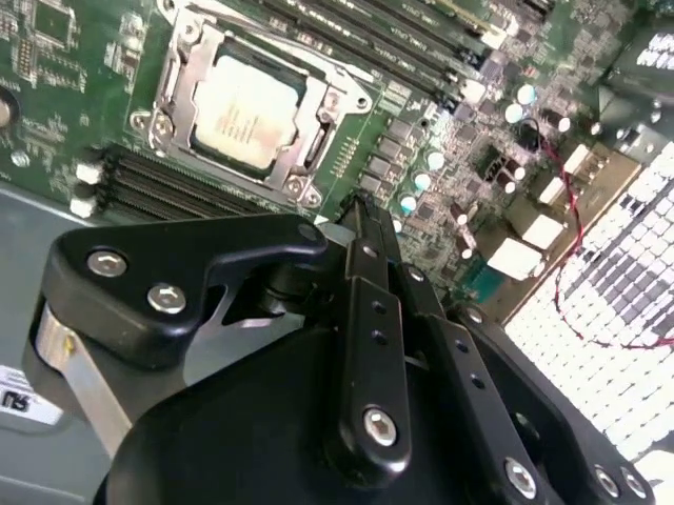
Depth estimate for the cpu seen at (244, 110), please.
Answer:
19.5 cm
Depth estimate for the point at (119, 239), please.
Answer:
8.1 cm
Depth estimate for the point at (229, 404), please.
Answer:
6.5 cm
